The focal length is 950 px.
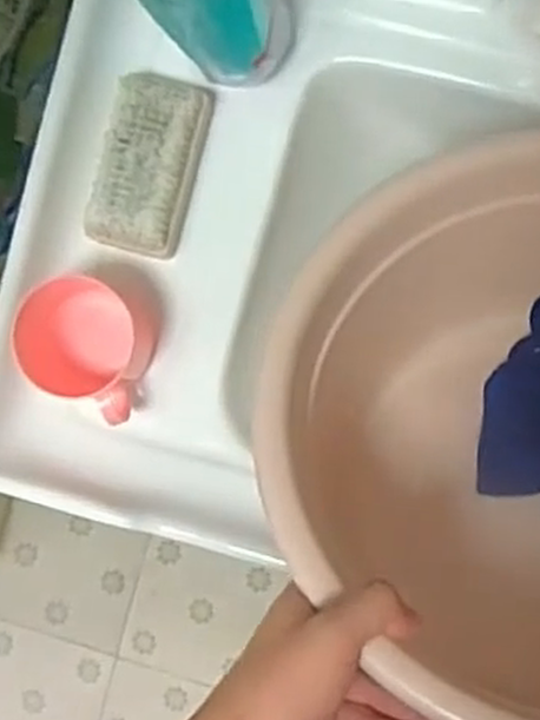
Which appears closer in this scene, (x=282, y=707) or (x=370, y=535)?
(x=282, y=707)

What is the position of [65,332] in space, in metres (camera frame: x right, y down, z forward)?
(-0.132, -0.017, 0.628)

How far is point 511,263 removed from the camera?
639 millimetres

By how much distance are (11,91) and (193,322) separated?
264mm

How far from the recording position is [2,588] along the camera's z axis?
1546 millimetres

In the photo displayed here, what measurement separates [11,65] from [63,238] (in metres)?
0.18

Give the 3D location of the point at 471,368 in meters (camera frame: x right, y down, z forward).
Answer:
(0.136, 0.006, 0.633)

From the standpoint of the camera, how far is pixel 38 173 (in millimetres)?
656

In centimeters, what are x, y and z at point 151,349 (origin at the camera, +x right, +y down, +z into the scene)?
(-8.3, -0.7, 67.8)

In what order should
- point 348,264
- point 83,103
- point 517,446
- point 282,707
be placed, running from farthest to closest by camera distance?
point 83,103 → point 517,446 → point 348,264 → point 282,707

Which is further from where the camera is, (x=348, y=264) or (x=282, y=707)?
(x=348, y=264)

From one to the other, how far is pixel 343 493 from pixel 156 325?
0.18m

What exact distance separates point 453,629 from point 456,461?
10.8 centimetres

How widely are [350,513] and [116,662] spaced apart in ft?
3.38

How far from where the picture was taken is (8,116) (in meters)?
0.78

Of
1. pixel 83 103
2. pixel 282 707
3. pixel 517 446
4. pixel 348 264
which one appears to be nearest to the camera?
pixel 282 707

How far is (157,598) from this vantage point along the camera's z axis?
1507 millimetres

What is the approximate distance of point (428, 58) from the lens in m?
0.67

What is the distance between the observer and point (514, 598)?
1.939 ft

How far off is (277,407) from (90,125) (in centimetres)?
28.1

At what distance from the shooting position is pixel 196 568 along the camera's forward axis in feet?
4.89

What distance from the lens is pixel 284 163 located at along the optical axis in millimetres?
671

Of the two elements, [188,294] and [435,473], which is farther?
[188,294]
